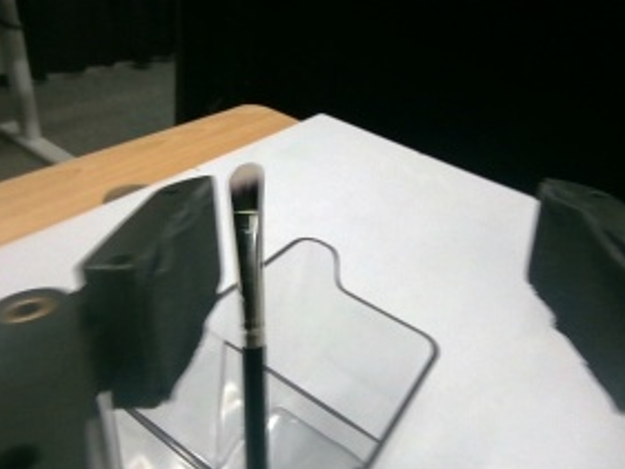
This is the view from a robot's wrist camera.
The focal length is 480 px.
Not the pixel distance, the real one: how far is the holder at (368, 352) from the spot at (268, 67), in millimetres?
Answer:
About 994 millimetres, straight-line.
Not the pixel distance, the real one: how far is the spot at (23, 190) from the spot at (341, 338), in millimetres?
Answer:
About 313 millimetres, straight-line.
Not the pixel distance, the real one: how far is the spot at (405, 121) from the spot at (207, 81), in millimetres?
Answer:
About 686 millimetres, straight-line.
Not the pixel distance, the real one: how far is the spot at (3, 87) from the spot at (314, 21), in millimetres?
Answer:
About 1722 millimetres, straight-line.
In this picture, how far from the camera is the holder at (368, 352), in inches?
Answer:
Looks like 7.0 inches.
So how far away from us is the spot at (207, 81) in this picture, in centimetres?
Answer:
133.3 centimetres or so.
